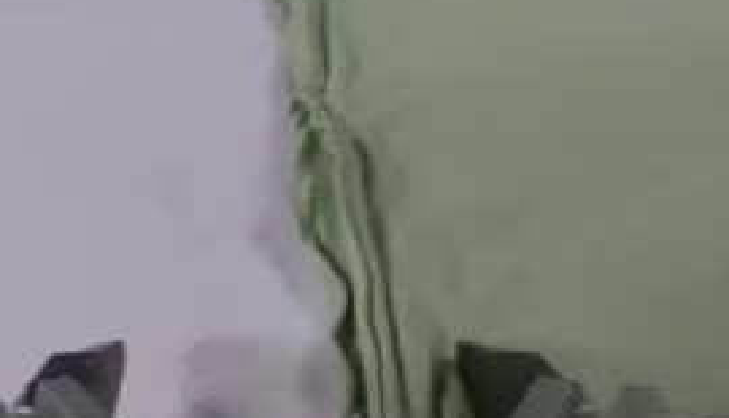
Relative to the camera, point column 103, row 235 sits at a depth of 31.9 centimeters.
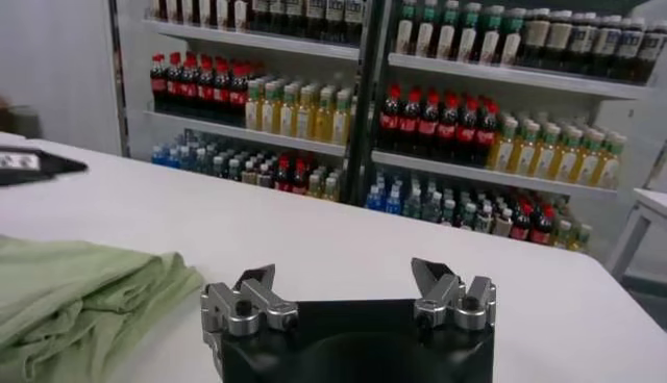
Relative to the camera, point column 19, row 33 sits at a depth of 214.1 centimeters.
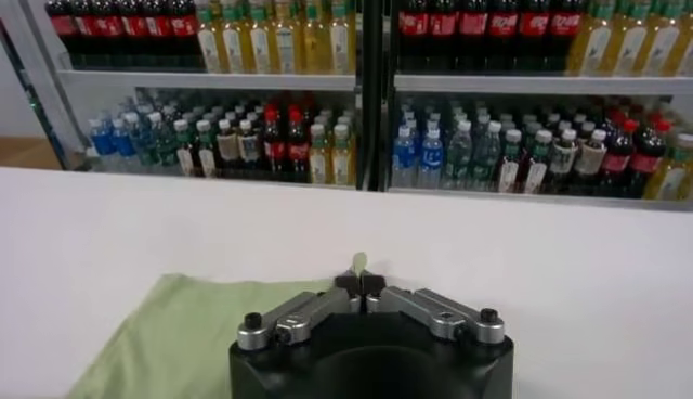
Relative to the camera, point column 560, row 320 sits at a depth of 20.1 centimeters.
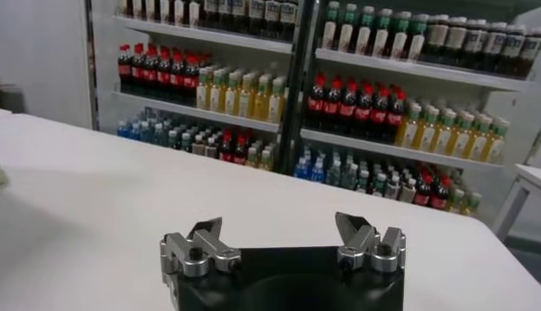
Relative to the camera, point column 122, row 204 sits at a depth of 46.9 centimeters.
